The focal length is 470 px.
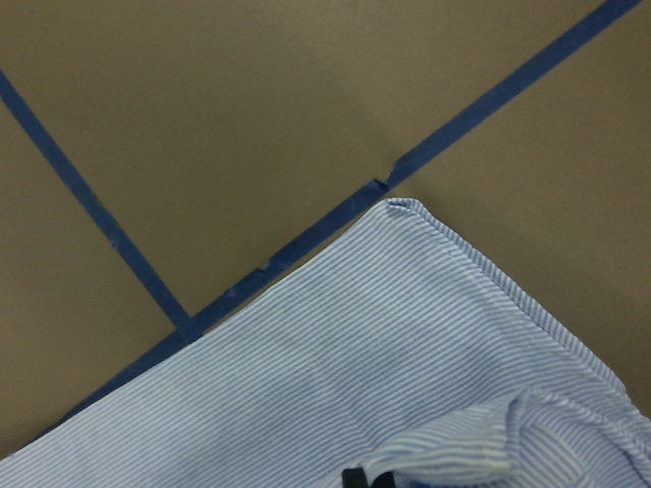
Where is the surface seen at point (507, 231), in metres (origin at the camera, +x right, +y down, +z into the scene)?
(0.085, -0.005, 0.223)

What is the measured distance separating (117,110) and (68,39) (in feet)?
0.146

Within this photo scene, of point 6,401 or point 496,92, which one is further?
point 6,401

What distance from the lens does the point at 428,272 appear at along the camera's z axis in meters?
0.221

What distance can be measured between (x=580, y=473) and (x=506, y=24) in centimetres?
19.4

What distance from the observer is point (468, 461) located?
6.36 inches

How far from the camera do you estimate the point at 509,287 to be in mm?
217

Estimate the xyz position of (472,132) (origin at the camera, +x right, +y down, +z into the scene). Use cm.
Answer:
(6.8, -5.2, 22.1)

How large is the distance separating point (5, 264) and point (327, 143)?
0.187 meters

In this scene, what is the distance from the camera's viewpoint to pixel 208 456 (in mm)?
242

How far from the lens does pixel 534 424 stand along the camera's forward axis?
0.627ft

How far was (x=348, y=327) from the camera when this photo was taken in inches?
8.96

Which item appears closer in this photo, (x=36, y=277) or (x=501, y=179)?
(x=501, y=179)

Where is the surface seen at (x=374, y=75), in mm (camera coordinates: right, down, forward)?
(23, -79, 222)

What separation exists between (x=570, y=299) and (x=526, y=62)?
0.367 ft

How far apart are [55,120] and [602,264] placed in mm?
282

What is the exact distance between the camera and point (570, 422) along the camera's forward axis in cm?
19.7

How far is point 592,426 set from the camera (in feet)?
0.654

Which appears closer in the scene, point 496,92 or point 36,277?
point 496,92

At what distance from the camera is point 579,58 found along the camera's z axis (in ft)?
0.698

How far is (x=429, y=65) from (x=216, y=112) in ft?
0.346
